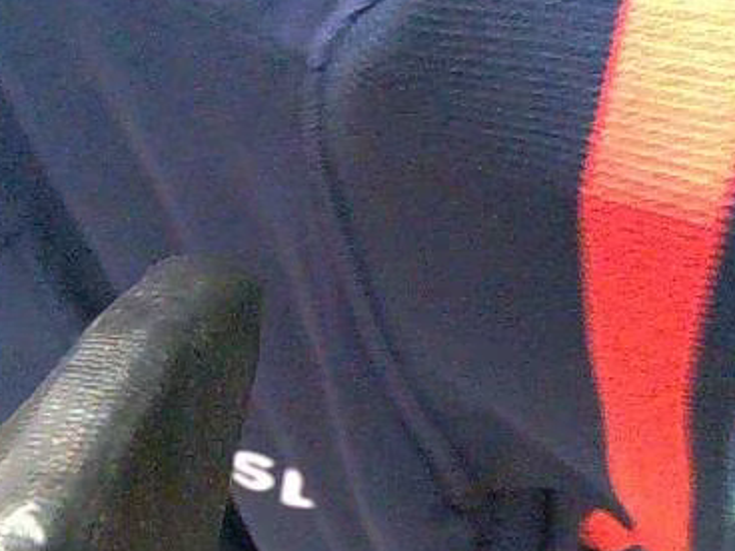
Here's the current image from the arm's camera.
| the spot at pixel column 510, row 26 / the spot at pixel column 498, row 128 distance (mm) | 10 |
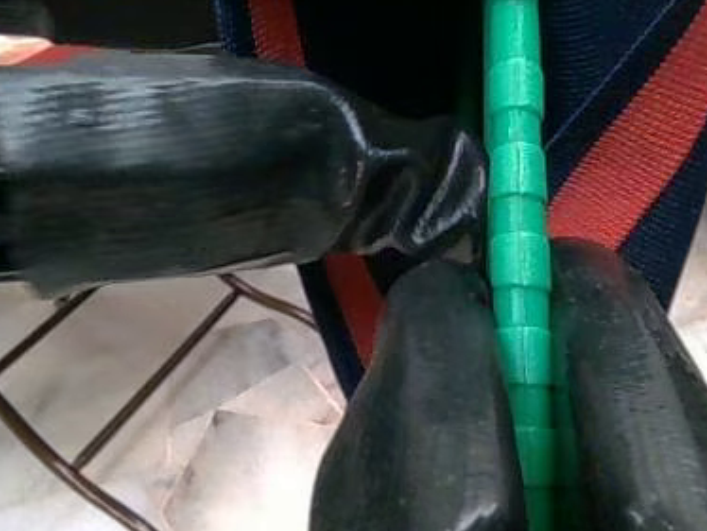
| the spot at pixel column 562, row 363 / the spot at pixel column 165, row 471 distance (mm) | 1144 |
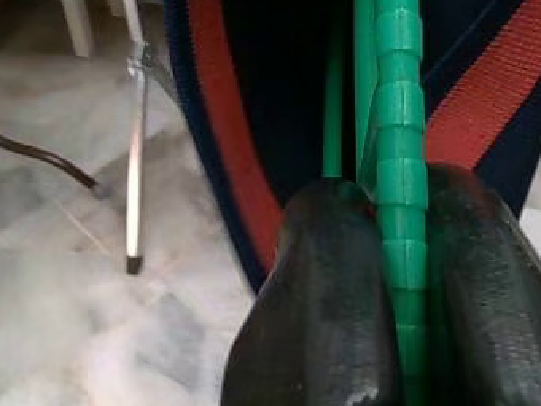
| the spot at pixel column 342, row 185 / the spot at pixel column 11, row 265 distance (mm) | 1146 |
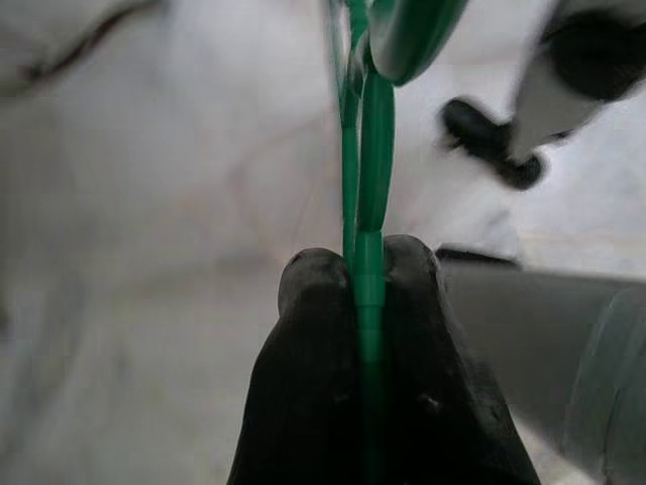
| the spot at pixel column 381, row 135 / the spot at pixel column 478, row 213 distance (mm) | 646 |
